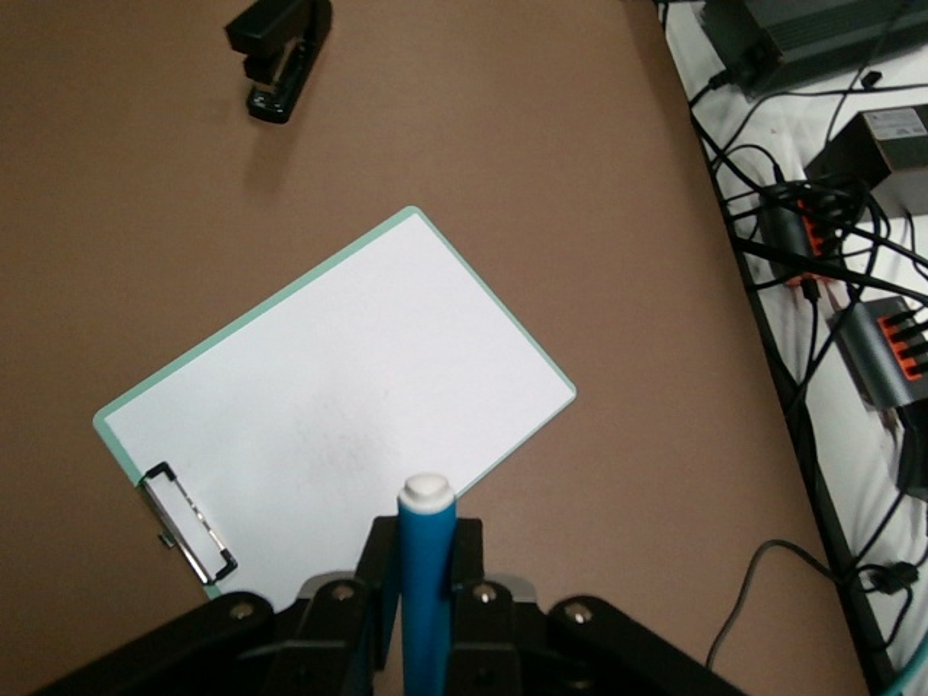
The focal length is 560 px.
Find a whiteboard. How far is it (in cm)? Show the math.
Position in the image: (384, 370)
Edges: (198, 508), (498, 302)
Span in the image = √((498 - 198)² + (508 - 302)²) = 364 px
Actual span ≈ 28.2 cm
Distance from the camera = focal length × actual span / span in the image = 560 × 28.2 / 364 = 43.4 cm
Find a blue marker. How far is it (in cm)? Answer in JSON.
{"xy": [427, 496], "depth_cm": 15.0}
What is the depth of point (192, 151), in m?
0.50
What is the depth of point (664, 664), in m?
0.10
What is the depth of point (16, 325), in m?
0.44
